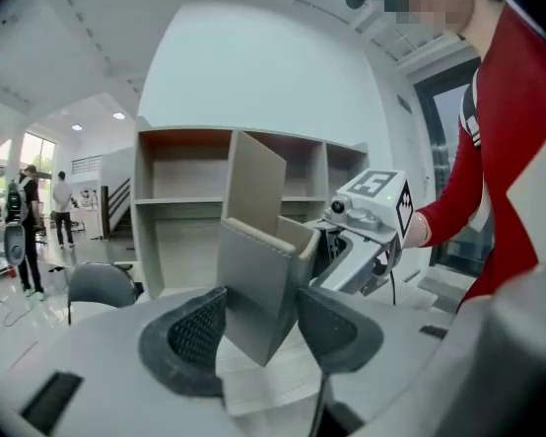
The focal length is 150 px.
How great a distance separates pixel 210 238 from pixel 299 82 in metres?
0.815

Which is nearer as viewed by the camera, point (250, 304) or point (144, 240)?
point (250, 304)

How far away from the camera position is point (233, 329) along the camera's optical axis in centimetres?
9.9

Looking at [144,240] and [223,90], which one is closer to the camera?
[144,240]

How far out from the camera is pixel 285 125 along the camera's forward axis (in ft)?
1.839

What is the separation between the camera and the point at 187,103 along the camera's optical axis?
1.378ft

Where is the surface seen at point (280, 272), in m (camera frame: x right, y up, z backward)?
(0.004, -0.029, -0.077)

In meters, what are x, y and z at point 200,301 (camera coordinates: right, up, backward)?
(-0.037, -0.044, -0.067)

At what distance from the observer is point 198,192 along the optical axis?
47.1 centimetres

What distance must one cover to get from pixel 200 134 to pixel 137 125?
19.2 cm

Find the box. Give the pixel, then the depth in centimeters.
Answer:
[254, 270], 8.4 centimeters

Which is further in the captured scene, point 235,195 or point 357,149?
point 357,149

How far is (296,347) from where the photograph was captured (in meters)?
0.277

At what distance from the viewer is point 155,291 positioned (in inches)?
14.44

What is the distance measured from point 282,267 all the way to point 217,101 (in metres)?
0.649

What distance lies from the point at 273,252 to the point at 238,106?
62.9 centimetres

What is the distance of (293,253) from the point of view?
7.5 cm

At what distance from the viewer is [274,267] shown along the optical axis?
0.256 ft
